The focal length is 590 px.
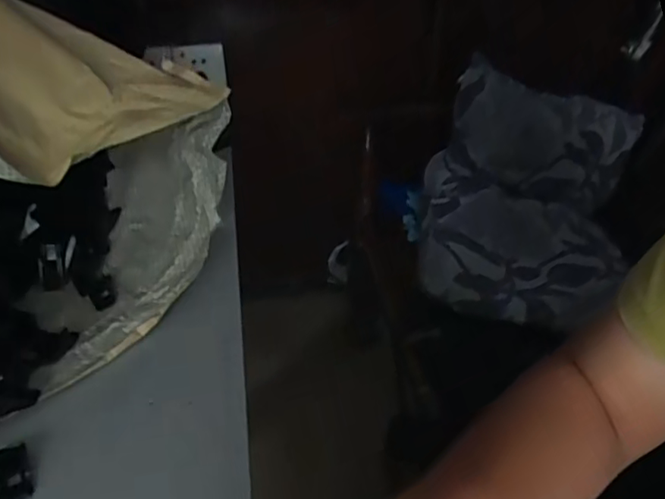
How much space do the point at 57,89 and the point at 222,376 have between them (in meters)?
0.240

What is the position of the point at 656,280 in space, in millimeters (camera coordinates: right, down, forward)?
(164, 16, 298)

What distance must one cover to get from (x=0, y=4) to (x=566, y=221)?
0.782m

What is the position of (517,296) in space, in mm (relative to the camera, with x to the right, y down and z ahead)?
(250, 63, 793)

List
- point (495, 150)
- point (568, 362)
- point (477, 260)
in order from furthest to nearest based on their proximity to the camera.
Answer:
point (495, 150) → point (477, 260) → point (568, 362)

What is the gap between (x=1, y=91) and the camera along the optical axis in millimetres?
416

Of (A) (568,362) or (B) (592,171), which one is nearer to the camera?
(A) (568,362)

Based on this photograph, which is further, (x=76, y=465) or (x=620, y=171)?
(x=620, y=171)

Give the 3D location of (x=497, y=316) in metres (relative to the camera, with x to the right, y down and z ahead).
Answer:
(0.220, 0.090, 0.782)

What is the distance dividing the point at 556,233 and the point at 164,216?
602mm

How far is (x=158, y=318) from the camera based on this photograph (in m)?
0.451

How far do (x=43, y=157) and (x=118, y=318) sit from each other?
13.2cm

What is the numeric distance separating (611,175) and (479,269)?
40.3 centimetres

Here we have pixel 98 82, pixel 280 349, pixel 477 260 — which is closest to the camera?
pixel 98 82

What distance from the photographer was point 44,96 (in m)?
0.425

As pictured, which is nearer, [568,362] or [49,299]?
[568,362]

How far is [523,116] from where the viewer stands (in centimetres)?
98.2

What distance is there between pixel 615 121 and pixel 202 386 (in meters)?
0.895

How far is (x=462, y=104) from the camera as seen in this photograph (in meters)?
0.985

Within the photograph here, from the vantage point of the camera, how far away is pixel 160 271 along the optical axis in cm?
49.1

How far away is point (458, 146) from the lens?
1.017 metres

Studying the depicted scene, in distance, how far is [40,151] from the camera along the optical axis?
42.1 centimetres

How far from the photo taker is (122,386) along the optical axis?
0.402 meters
